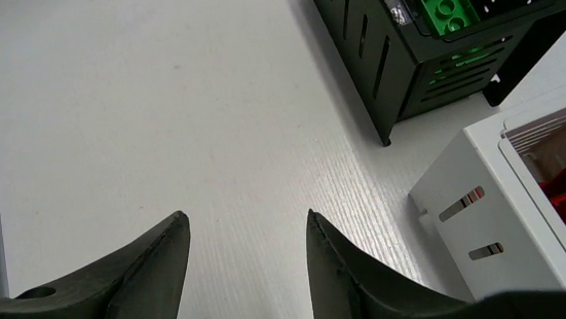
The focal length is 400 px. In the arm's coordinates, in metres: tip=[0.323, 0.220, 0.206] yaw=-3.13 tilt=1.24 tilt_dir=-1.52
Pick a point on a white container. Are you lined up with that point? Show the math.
White container: at (502, 232)
Spot straight below the gripper: (281, 278)
Offset right in the picture ≈ 0.127 m
Offset up in the picture ≈ 0.013 m
Picture right, in the arm's axes = (cos(yaw), sin(yaw)) = (cos(-3.13), sin(-3.13)) = (-1.000, -0.012)
Picture up, in the arm's axes = (-sin(yaw), cos(yaw)) = (0.012, -1.000)
Move = offset right × picture right + offset up × picture up = 0.127 × (-1.000, -0.012) + 0.013 × (0.012, -1.000) = (-0.127, -0.015) m
Goal = tip + move = (0.323, 0.220) + (-0.127, -0.015) = (0.196, 0.205) m
Distance to move = √((-0.127)² + (-0.015)²) = 0.128 m
Lined up (within 0.02 m)? 0.128 ≥ 0.02, so no
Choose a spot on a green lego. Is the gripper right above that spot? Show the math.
Green lego: at (447, 5)
Spot straight below the gripper: (281, 278)
Offset right in the picture ≈ 0.135 m
Offset up in the picture ≈ 0.198 m
Picture right, in the arm's axes = (cos(yaw), sin(yaw)) = (cos(-3.13), sin(-3.13)) = (-1.000, -0.012)
Picture up, in the arm's axes = (-sin(yaw), cos(yaw)) = (0.012, -1.000)
Move = offset right × picture right + offset up × picture up = 0.135 × (-1.000, -0.012) + 0.198 × (0.012, -1.000) = (-0.133, -0.200) m
Goal = tip + move = (0.323, 0.220) + (-0.133, -0.200) = (0.190, 0.020) m
Distance to move = √((-0.133)² + (-0.200)²) = 0.240 m
Lined up (within 0.02 m)? 0.240 ≥ 0.02, so no
